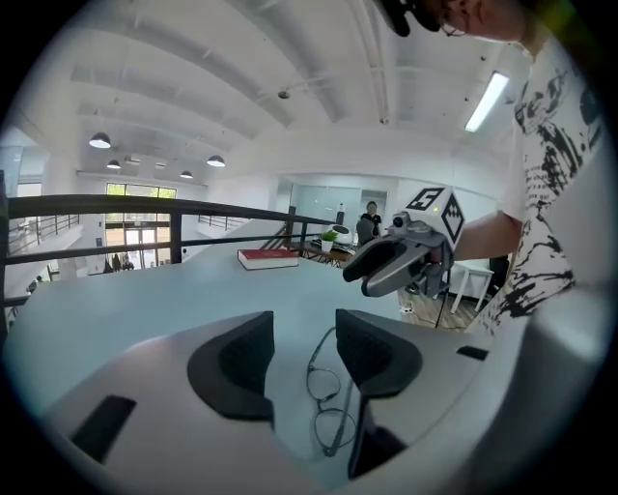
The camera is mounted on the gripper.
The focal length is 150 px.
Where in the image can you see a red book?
<268, 257>
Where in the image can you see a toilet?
not in the image
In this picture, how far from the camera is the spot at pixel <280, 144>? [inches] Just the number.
165.0
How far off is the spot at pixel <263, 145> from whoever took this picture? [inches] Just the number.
177.5
